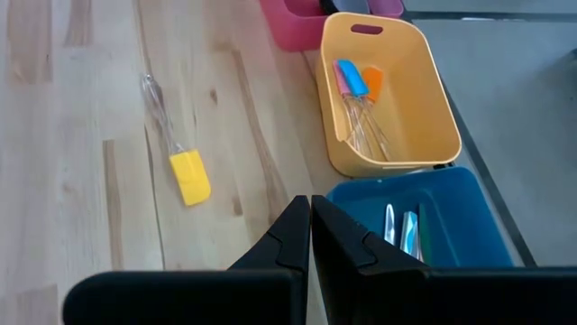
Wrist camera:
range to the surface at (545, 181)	166 centimetres
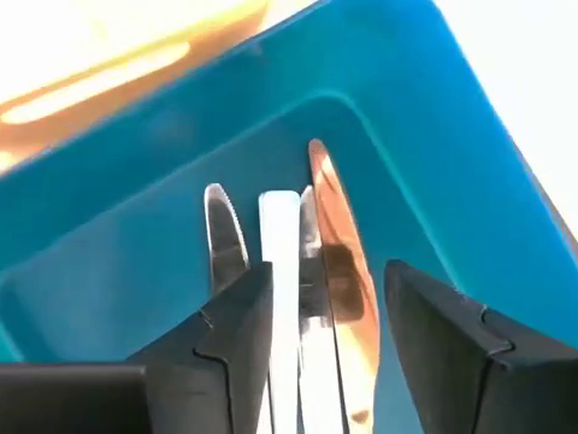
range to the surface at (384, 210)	17 centimetres
